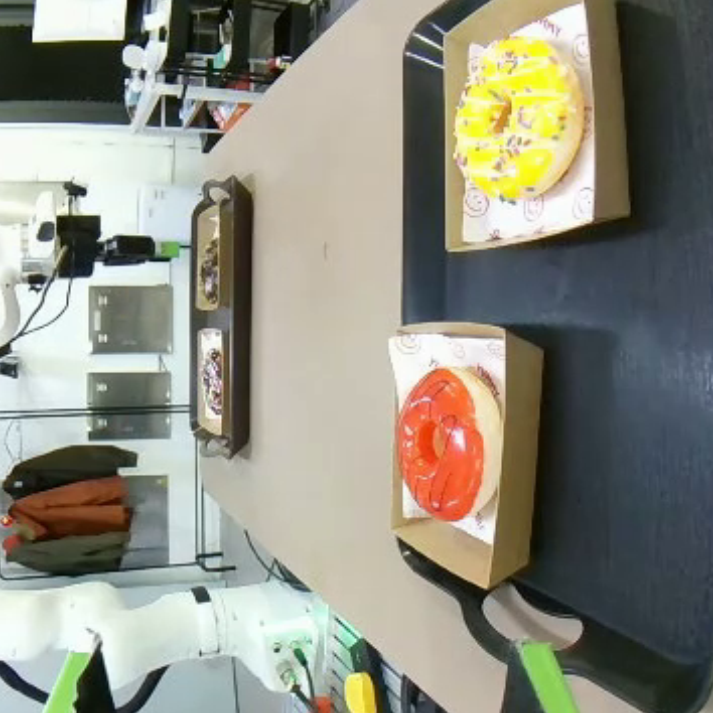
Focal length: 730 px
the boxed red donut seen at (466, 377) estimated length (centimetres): 15.2
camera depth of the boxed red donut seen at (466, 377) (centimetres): 41.6
